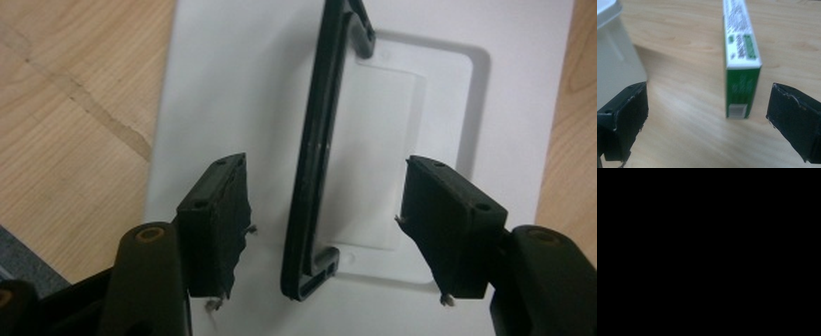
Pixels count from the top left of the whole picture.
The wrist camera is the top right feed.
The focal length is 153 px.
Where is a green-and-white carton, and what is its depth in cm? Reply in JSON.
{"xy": [740, 59], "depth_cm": 12.8}
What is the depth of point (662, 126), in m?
0.20
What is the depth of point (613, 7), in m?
0.15
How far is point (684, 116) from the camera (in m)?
0.20
